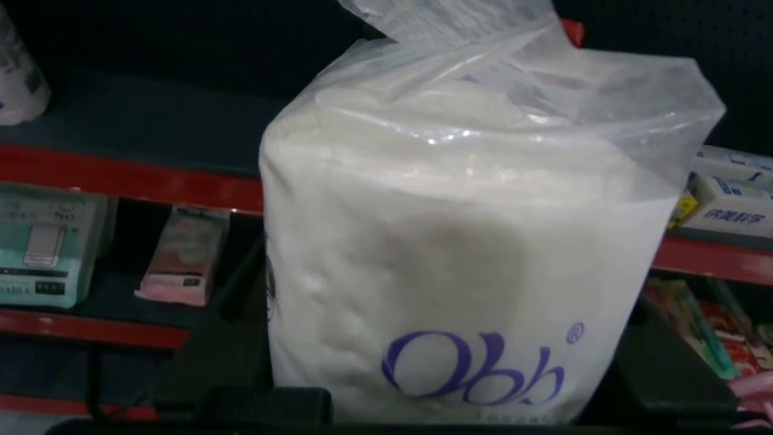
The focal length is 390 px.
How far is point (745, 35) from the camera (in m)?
0.553
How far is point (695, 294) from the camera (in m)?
0.869
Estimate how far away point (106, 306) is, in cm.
70.4
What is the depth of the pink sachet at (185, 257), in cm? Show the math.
Physical size ≈ 11.6 cm
Endpoints: (156, 249), (214, 265)
Size in pixels = √((214 − 156)² + (265 − 249)²) = 60 px
Distance from the camera = focal length × physical size ÷ size in pixels = 390 × 11.6 ÷ 60 = 75.4 cm
